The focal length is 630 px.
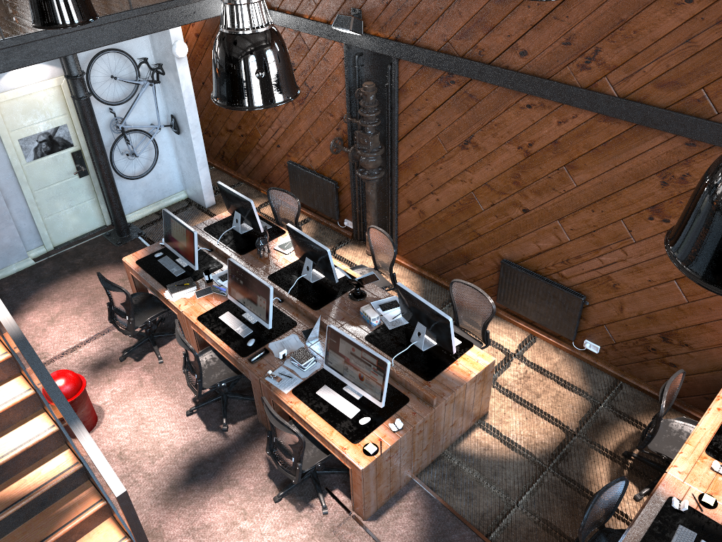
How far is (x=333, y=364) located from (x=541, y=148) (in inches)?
113

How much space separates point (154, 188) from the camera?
375 inches

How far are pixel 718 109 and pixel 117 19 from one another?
590 cm

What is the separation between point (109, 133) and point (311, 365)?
498cm

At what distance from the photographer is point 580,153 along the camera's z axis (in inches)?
228

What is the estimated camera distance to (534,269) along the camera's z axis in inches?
268

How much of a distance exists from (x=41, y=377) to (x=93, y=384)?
2.63 m

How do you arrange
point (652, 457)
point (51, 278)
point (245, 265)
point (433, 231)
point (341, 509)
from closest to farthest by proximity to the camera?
point (341, 509), point (652, 457), point (245, 265), point (433, 231), point (51, 278)

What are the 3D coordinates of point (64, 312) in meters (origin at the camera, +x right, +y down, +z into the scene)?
(-3.68, 0.51, 7.75)

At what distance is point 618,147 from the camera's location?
5499 mm

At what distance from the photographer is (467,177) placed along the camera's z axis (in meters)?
6.89

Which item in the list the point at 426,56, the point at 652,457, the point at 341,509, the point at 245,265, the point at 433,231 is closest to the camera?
the point at 341,509

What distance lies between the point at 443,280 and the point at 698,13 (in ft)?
13.6

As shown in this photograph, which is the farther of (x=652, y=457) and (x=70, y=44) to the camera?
(x=70, y=44)

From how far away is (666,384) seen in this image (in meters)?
5.09

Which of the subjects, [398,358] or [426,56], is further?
[426,56]

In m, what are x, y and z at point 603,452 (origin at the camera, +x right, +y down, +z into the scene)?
(2.27, 1.70, 5.87)

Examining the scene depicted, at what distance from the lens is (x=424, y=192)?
748cm

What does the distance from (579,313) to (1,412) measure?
536 centimetres

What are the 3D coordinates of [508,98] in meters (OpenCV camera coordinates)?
(1.43, -1.67, 6.06)

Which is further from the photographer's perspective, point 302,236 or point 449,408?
point 302,236

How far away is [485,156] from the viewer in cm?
659

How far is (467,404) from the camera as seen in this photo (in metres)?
5.85
